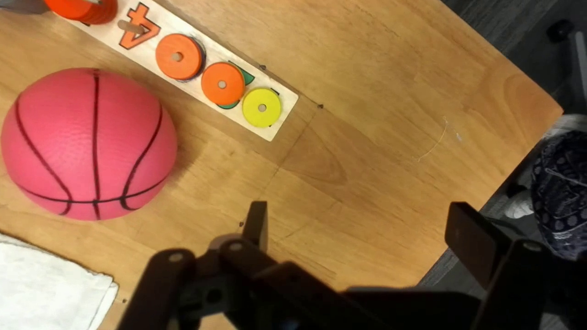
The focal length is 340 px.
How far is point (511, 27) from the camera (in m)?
1.216
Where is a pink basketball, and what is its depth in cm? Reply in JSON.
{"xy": [91, 145], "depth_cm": 22.3}
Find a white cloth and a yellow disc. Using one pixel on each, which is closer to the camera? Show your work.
White cloth: at (41, 279), depth ≈ 36.2 cm
Yellow disc: at (262, 116), depth ≈ 31.4 cm
Depths: 31.4 < 36.2
Answer: yellow disc
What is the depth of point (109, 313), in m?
0.391
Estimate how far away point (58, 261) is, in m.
0.359
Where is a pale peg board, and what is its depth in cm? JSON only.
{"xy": [286, 105], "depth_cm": 32.3}
